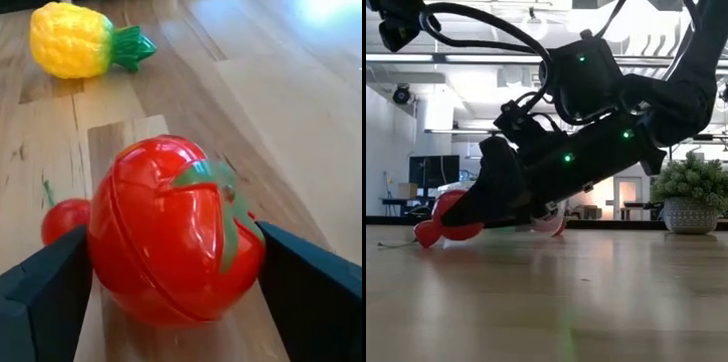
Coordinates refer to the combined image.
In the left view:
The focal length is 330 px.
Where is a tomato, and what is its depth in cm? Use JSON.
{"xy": [173, 243], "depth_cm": 7.6}
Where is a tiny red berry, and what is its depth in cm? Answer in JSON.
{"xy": [64, 217], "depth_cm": 11.5}
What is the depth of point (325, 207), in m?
0.14
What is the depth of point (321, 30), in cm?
24.3
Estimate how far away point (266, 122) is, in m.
0.18
